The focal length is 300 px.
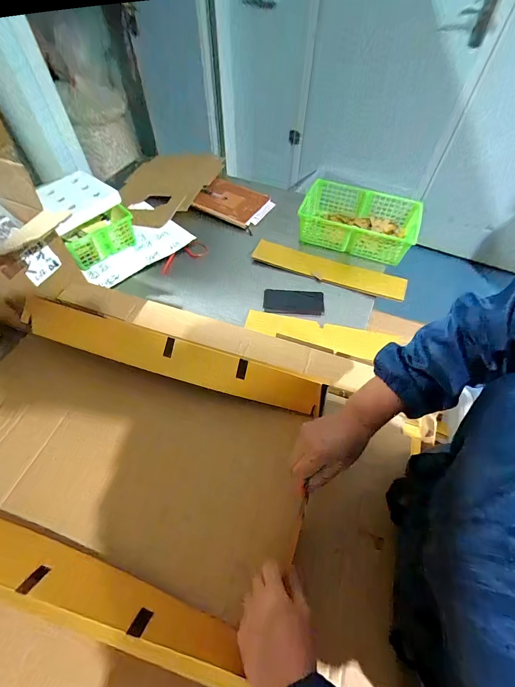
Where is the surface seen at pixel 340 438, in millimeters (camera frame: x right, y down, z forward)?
(102, 117, 376)

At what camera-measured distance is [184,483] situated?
1.855 ft

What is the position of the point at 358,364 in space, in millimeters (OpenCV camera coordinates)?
(208, 43, 626)

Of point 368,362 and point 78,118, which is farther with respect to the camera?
point 78,118

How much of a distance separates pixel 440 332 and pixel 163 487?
0.516 m

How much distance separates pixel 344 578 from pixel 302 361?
371mm

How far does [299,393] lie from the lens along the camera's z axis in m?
0.603

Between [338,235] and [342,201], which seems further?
[342,201]

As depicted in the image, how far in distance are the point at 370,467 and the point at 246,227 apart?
2.499 feet

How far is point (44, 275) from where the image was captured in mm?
686

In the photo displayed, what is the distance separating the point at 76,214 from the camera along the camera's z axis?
0.843 metres

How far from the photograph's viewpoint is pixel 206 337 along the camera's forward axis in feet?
2.175

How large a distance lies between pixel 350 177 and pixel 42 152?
1.632m

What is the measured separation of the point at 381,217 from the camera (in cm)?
96.2

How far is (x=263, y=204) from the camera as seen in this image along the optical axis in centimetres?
99.5

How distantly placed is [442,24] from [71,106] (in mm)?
1877

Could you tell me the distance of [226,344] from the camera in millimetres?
650

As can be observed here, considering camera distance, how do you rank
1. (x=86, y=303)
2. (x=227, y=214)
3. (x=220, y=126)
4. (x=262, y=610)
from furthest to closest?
1. (x=220, y=126)
2. (x=227, y=214)
3. (x=86, y=303)
4. (x=262, y=610)

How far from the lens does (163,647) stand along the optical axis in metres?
0.336

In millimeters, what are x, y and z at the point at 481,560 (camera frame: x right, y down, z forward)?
(147, 143, 199)

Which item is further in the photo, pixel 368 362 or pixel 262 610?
pixel 368 362

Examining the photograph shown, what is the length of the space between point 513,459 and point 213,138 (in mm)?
2370

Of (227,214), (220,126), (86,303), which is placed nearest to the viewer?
(86,303)
